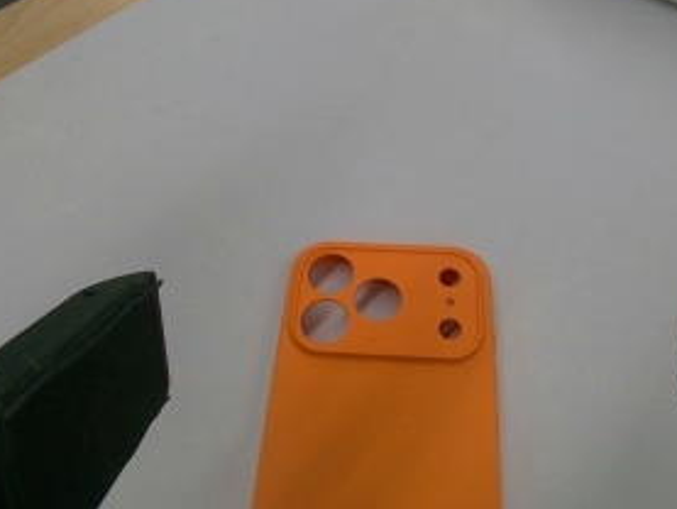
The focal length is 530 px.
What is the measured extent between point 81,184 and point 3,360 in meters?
0.20

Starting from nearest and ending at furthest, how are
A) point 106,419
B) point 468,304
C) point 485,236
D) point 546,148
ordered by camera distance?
point 106,419, point 468,304, point 485,236, point 546,148

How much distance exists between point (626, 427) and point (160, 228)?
196mm

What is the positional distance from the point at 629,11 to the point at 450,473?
263mm

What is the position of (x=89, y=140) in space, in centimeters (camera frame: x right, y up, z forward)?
(-12.0, 5.5, 26.2)

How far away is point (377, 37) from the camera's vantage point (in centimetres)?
28.3

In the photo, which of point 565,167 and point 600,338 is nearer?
point 600,338

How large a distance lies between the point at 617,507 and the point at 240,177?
7.56 inches

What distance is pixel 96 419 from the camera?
0.07m

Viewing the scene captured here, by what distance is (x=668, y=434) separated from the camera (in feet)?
0.56

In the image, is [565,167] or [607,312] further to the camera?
[565,167]

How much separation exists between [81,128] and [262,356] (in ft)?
0.51

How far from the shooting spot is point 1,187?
250 millimetres

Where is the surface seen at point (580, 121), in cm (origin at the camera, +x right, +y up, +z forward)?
(11.4, 6.3, 24.3)

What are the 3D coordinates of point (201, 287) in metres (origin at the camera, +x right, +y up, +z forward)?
(-0.054, -0.013, 0.215)

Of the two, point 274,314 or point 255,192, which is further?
point 255,192

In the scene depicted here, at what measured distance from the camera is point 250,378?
0.19m

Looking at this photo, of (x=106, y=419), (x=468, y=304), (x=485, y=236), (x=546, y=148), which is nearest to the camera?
(x=106, y=419)

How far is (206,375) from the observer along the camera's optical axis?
7.72 inches

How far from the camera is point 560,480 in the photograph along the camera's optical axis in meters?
0.17

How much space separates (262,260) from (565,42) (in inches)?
7.63

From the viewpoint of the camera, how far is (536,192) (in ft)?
0.74

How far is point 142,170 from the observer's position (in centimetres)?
24.9
